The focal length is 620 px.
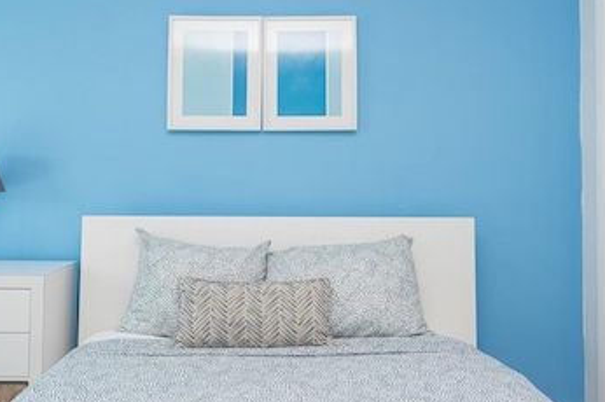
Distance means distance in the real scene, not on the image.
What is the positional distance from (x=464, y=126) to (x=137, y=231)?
1.54 meters

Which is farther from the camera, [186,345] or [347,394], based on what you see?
[186,345]

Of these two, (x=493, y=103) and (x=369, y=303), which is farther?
(x=493, y=103)

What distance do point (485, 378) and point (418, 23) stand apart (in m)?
1.76

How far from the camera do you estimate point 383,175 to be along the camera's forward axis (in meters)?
2.84

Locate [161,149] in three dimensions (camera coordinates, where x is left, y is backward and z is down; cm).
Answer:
(64, -283, -23)

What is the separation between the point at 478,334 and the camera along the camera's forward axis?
111 inches

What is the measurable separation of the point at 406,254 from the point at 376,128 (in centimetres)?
64

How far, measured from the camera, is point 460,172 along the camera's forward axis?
2.86 m

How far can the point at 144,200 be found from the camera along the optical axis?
9.21 feet

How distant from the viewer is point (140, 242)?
2.68 metres

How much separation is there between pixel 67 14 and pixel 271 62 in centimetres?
96

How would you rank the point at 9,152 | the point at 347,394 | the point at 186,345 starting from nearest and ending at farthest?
the point at 347,394
the point at 186,345
the point at 9,152

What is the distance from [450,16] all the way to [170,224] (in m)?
1.57

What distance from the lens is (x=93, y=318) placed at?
8.68 feet

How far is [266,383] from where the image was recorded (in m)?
1.67

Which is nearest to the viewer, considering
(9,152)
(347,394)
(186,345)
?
(347,394)

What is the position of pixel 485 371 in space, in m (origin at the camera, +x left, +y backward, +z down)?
(-0.53, -1.78, 0.50)

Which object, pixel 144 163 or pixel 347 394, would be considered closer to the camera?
pixel 347 394

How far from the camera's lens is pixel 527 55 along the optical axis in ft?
9.54

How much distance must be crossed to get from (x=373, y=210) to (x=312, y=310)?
0.81 metres

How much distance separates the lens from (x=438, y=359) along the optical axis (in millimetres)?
1925

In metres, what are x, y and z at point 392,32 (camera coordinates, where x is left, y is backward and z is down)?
(-0.41, -2.89, -0.76)
